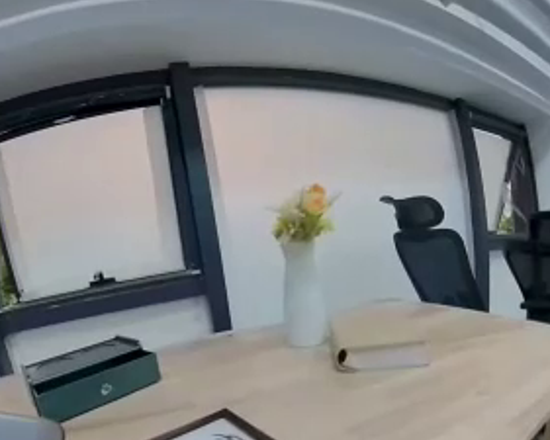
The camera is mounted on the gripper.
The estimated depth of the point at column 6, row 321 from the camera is 0.778 m.
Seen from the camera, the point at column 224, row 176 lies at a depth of 1.252 m.
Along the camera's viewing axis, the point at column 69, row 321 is 0.891 m out.
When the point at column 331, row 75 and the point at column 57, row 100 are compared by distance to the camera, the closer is the point at column 57, row 100.
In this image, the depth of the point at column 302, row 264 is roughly 0.630 m.
